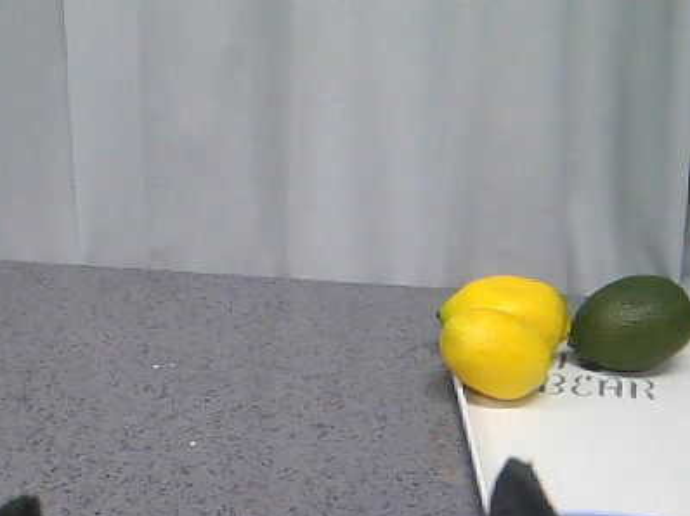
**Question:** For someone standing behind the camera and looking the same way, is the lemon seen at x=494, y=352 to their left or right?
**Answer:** right

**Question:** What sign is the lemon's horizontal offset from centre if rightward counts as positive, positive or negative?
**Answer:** positive

